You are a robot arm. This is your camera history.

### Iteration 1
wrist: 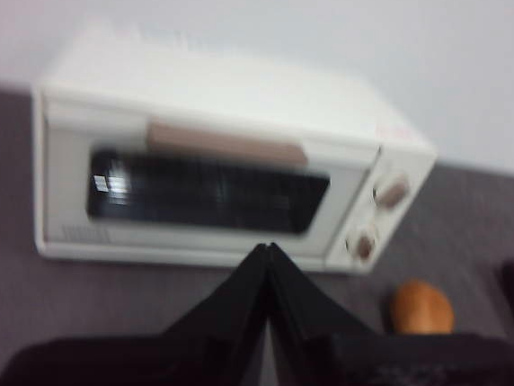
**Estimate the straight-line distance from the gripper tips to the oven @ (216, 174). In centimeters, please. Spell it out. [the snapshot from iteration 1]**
twenty-six centimetres


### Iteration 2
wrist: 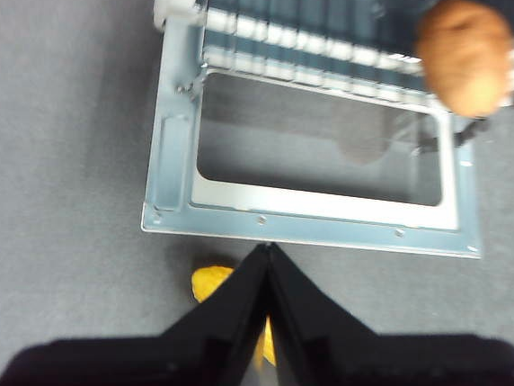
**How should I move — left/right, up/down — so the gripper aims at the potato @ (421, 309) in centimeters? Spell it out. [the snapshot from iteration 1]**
right: sixteen centimetres, down: twenty-one centimetres


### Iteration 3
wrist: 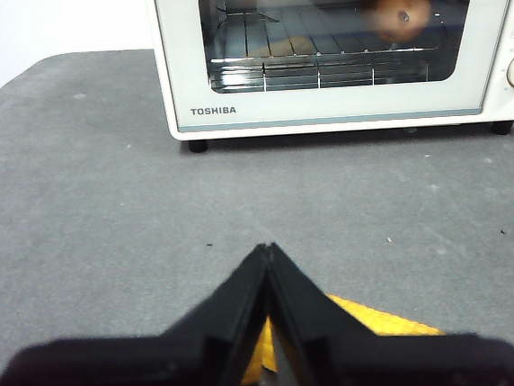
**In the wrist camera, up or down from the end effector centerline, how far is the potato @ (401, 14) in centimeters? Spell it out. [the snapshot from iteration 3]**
up: eight centimetres

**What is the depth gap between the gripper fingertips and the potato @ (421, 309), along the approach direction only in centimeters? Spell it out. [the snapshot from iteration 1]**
twenty-four centimetres

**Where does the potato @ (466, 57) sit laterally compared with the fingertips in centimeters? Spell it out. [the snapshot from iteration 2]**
right: fourteen centimetres

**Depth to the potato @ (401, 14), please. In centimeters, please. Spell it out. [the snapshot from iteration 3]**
thirty-four centimetres

